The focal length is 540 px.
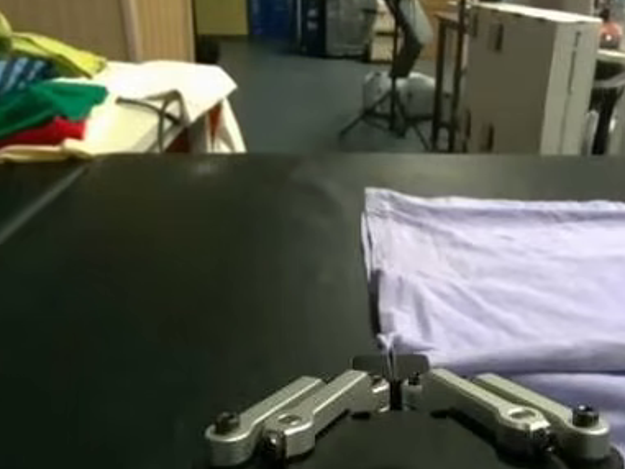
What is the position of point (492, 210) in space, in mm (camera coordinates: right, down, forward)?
(151, -20, 437)

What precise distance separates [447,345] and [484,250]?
0.417ft

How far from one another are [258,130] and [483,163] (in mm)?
3036

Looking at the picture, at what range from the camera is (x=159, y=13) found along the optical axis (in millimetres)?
2144

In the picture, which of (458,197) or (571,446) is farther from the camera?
(458,197)

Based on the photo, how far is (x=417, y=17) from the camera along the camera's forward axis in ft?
10.790

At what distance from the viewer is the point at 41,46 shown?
679 mm

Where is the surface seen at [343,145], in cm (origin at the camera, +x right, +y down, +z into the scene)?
(19.4, -53.0, 320.6)

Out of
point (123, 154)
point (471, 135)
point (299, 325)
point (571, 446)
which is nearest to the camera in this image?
point (571, 446)

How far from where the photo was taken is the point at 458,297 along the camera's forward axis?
32.9 centimetres

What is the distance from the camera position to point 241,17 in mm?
7359

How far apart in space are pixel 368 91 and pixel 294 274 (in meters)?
3.744

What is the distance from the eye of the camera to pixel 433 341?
29.0 cm

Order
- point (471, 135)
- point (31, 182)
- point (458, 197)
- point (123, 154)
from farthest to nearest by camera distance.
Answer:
1. point (471, 135)
2. point (123, 154)
3. point (31, 182)
4. point (458, 197)

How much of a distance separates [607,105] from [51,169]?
2269 mm

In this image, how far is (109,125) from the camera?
2.312 feet

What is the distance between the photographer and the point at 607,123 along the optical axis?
7.225 feet

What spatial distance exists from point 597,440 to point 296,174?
0.421 m

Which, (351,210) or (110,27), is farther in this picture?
(110,27)

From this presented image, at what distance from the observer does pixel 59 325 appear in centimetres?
33.3

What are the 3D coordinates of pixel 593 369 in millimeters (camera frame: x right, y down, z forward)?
(145, 70, 263)

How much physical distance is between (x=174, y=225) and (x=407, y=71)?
132.26 inches

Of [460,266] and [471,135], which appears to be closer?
[460,266]
